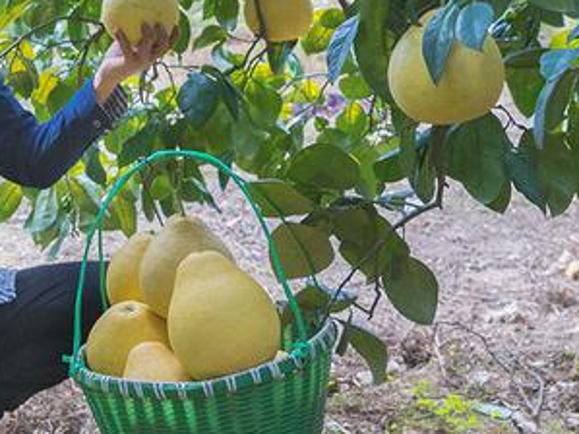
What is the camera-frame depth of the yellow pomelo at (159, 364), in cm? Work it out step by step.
Opposite edges: (122, 375), (188, 378)
True size parallel to the image plane ≈ 9.9 cm
Size in pixels = √((188 - 122)² + (378 - 375)²) = 66 px
Focal length ≈ 1250 px
Depth = focal length · true size / size in pixels = 1250 · 9.9 / 66 = 187.5 cm
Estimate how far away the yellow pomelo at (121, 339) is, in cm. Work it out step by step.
Opposite edges: (88, 367), (157, 316)
True size parallel to the image plane ≈ 13.9 cm
Size in pixels = √((157 - 88)² + (367 - 316)²) = 86 px
Depth = focal length · true size / size in pixels = 1250 · 13.9 / 86 = 202.0 cm
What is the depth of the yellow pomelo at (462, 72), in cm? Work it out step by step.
Opposite edges: (386, 68), (505, 68)
True size parallel to the image plane ≈ 13.1 cm
Size in pixels = 505 - 386 = 119 px
Depth = focal length · true size / size in pixels = 1250 · 13.1 / 119 = 137.6 cm
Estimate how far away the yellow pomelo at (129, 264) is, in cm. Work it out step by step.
Opposite edges: (133, 235), (120, 302)
True size parallel to the image plane ≈ 11.9 cm
Size in pixels = √((133 - 120)² + (302 - 235)²) = 68 px
Depth = focal length · true size / size in pixels = 1250 · 11.9 / 68 = 218.8 cm
